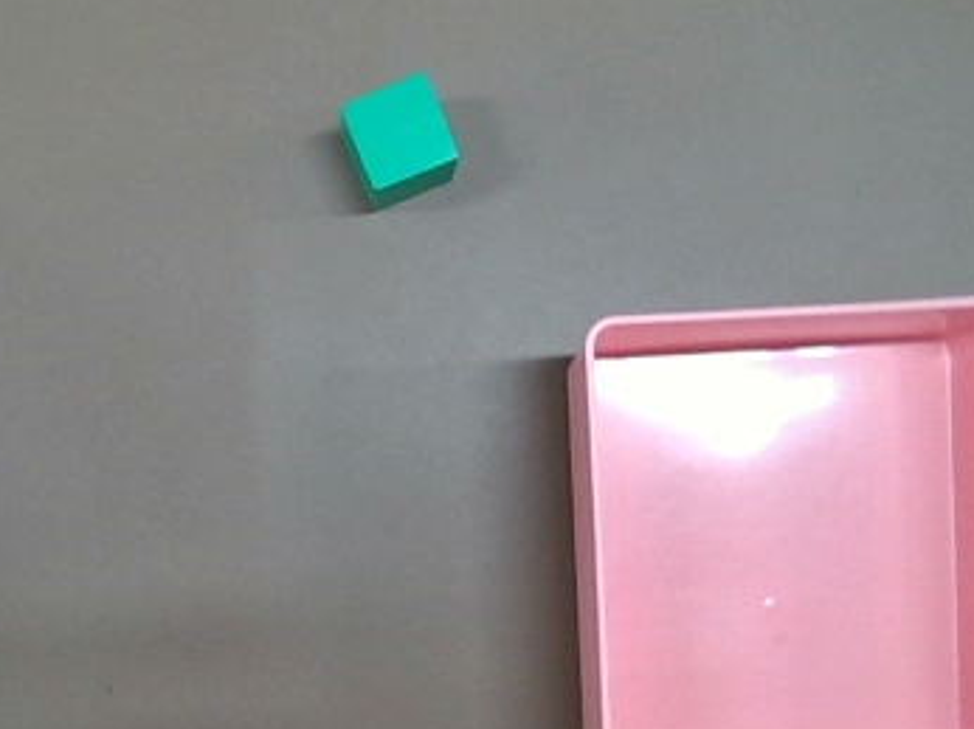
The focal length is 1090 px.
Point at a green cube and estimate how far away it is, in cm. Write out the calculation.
Pixel: (401, 139)
Edges: (380, 90), (420, 192)
Apparent size = √((420 − 380)² + (192 − 90)²) = 110 px
Real size ≈ 5.7 cm
Depth = focal length × real size ÷ apparent size = 1090 × 5.7 ÷ 110 = 56.5 cm
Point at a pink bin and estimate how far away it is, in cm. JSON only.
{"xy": [831, 623], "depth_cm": 63.4}
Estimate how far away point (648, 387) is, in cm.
62.6
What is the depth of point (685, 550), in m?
0.63
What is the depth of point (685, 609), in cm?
63.4
